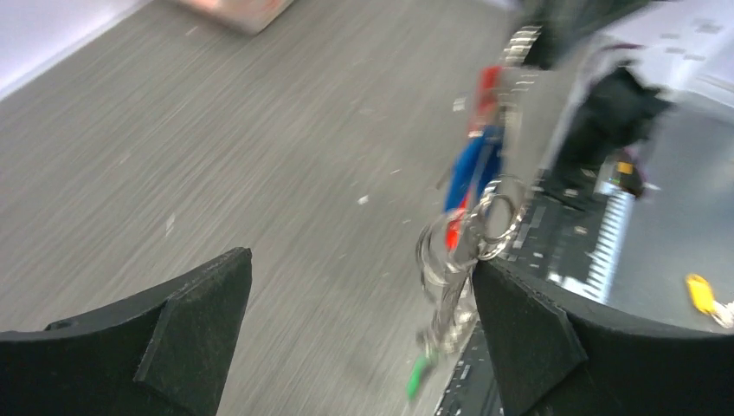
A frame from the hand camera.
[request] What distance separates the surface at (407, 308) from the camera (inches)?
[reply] 16.9in.
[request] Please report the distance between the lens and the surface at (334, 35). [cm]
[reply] 63.6cm.
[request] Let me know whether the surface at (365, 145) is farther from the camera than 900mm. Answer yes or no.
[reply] No.
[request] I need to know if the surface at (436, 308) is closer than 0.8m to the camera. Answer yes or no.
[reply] Yes.
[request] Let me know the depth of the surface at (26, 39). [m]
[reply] 0.539m.
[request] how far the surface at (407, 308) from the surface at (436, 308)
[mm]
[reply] 34mm.
